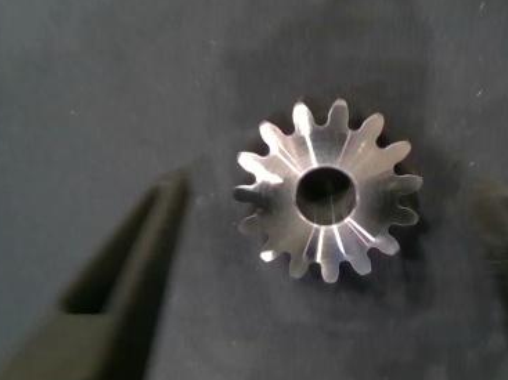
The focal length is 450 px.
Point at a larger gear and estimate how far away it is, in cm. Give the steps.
Pixel: (301, 217)
Endpoints: (238, 197), (421, 184)
Size in pixels = √((421 - 238)² + (197 - 184)²) = 183 px
Actual size ≈ 4.6 cm
Distance = focal length · actual size / size in pixels = 450 · 4.6 / 183 = 11.3 cm
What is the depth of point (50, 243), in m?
0.158
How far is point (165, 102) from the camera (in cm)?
14.3
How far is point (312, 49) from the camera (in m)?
0.136
